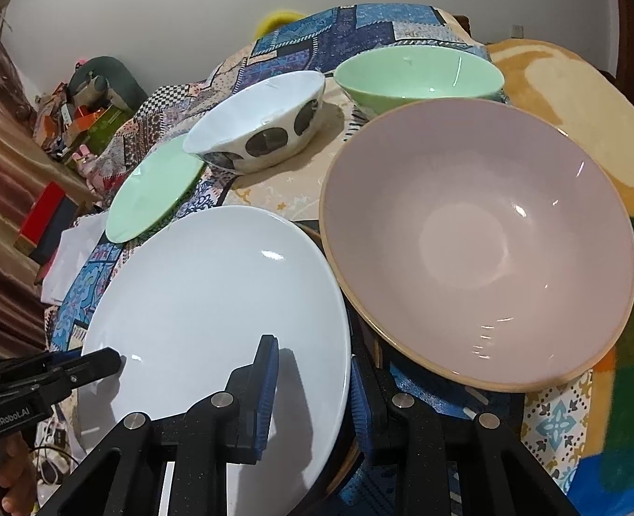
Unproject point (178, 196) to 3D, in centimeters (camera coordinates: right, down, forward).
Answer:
(-14.6, -6.7, 27.7)

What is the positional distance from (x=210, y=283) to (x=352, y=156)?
105 mm

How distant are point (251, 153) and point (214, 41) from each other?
1505 millimetres

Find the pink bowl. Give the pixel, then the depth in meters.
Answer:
[478, 246], 0.144 meters

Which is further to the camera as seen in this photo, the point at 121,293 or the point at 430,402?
the point at 121,293

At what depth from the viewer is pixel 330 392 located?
10.0cm

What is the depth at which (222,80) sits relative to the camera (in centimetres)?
66.6

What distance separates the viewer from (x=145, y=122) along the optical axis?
31.98 inches

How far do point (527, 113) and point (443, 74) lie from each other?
5.38 inches

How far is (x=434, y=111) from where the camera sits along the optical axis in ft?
0.476

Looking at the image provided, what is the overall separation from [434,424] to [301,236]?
3.93 inches

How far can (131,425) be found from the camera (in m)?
0.055

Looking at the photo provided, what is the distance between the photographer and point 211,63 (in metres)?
1.257

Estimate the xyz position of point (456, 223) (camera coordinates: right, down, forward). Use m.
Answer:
(0.081, -0.021, 0.155)

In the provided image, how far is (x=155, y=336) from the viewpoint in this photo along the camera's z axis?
15.6 centimetres

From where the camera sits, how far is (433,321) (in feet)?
0.400

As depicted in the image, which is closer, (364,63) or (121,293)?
(121,293)

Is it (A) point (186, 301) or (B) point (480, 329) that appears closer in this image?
(B) point (480, 329)
